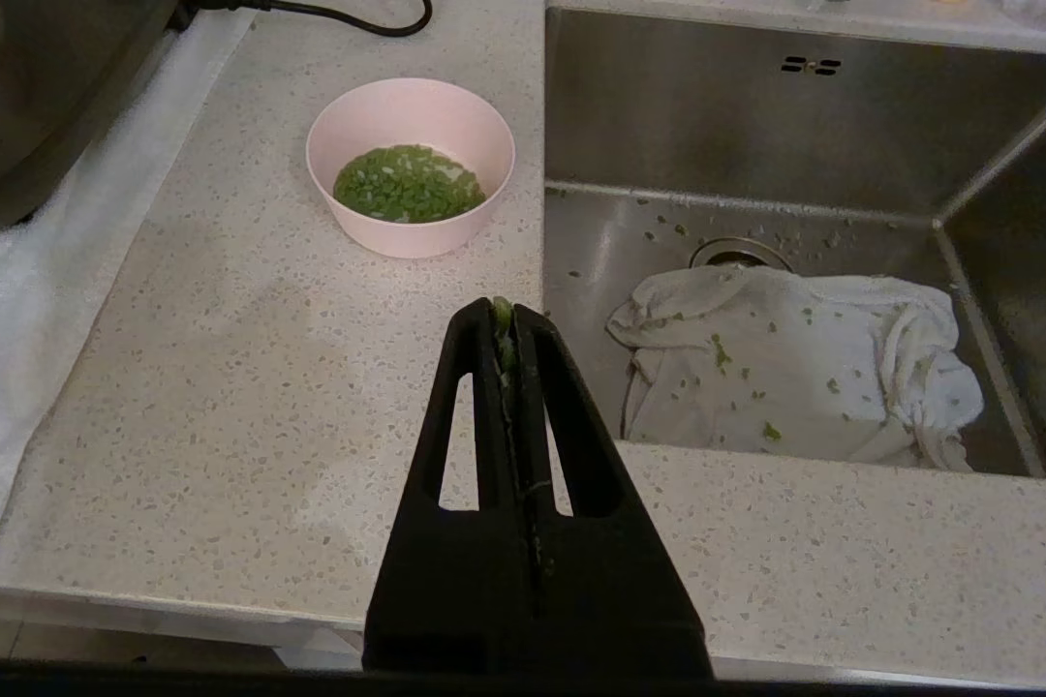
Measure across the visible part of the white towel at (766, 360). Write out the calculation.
Actual span ≈ 29.9 cm
Edge pixels: (635, 349), (975, 378)
Span in the image = √((975 - 635)² + (378 - 349)²) = 341 px
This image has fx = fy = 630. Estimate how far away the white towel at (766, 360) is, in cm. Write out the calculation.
Depth = focal length × actual span / span in the image = 630 × 29.9 / 341 = 55.2 cm
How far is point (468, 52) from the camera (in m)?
0.46
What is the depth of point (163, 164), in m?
0.39
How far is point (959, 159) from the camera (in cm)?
57.6
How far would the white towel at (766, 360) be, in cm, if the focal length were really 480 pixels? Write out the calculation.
Depth = focal length × actual span / span in the image = 480 × 29.9 / 341 = 42.1 cm
